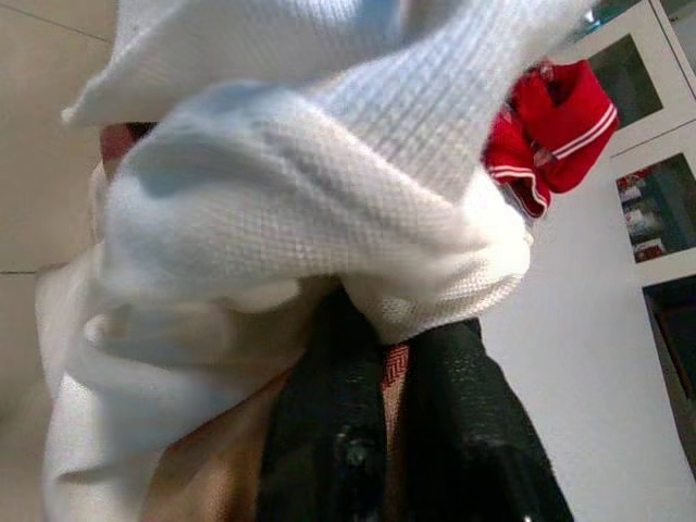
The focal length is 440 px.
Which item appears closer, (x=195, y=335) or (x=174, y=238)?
(x=174, y=238)

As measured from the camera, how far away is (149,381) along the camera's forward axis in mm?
102

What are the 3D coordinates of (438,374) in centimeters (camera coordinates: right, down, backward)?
(1.3, 1.7, -6.4)

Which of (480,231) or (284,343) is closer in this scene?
(480,231)

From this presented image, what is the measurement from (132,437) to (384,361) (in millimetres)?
75

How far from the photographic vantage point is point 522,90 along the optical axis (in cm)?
40.4

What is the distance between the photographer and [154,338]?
0.097m

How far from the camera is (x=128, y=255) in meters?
0.062

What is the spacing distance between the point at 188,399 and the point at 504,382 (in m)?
0.073

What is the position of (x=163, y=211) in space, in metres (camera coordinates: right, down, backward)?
(-0.024, -0.006, -0.057)

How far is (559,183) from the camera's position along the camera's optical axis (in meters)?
0.432

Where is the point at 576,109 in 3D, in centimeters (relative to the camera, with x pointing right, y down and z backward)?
(19.4, -12.5, -36.7)

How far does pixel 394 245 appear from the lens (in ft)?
0.185

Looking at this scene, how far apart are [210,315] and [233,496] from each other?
3.5 cm

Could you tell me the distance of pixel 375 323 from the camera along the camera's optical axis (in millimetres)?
72

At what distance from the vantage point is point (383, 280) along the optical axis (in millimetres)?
63

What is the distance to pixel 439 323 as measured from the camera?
70 millimetres

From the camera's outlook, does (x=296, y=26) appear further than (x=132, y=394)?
No

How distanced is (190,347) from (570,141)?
0.390 meters

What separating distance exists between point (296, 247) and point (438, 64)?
0.093 ft

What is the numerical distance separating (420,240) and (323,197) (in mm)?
14
